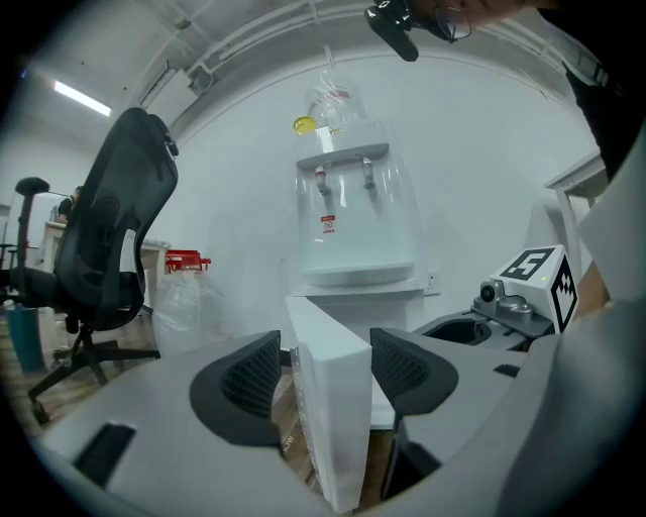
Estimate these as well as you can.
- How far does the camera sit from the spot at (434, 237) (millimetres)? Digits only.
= 510
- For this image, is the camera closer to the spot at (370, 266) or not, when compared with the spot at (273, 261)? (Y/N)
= Y
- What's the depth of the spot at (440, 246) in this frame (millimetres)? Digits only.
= 501
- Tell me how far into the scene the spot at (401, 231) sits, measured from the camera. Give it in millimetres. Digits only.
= 308
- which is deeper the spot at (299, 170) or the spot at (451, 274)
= spot at (451, 274)
